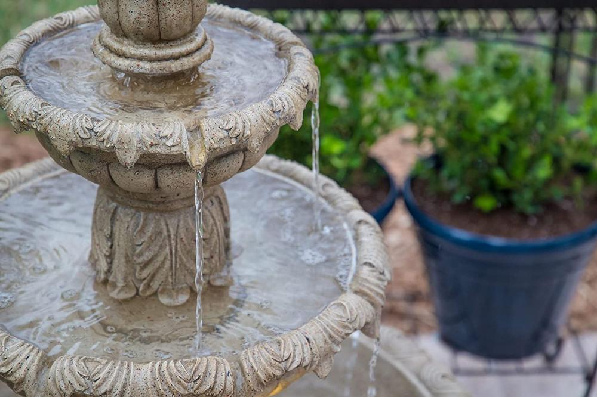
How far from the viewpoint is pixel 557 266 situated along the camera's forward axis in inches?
131

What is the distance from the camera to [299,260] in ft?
7.10

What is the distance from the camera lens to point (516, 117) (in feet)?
11.4

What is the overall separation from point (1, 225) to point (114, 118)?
0.68 m

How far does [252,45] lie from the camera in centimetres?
205

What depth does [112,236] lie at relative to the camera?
1.97 metres

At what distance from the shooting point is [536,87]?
3.62m

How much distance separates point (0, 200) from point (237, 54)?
80 cm

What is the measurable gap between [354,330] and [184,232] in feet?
1.55

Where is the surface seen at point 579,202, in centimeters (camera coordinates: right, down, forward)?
(122, 2, 352)

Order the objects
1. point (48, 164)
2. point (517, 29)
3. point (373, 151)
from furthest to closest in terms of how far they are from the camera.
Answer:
point (373, 151) > point (517, 29) > point (48, 164)

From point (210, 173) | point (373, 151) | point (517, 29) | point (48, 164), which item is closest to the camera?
point (210, 173)

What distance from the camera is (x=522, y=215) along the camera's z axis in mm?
3533

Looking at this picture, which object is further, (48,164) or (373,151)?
(373,151)

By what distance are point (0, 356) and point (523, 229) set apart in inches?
93.3

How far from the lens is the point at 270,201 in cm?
239

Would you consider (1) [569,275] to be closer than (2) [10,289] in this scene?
No

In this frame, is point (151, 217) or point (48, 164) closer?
point (151, 217)

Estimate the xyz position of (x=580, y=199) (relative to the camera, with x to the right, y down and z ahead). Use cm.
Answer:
(123, 0, 353)

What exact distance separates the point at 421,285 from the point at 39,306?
2.64 metres

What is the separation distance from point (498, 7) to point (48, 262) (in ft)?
6.65

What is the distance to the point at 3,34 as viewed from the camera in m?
4.62

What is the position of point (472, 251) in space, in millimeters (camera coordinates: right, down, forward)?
(710, 216, 3307)
